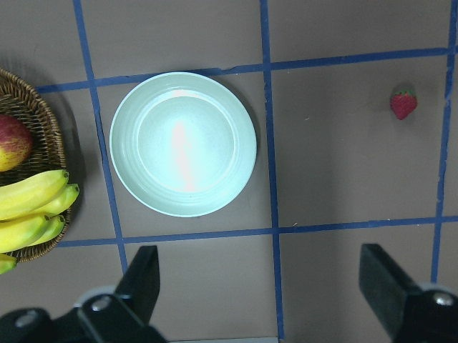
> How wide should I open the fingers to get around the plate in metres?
0.196 m
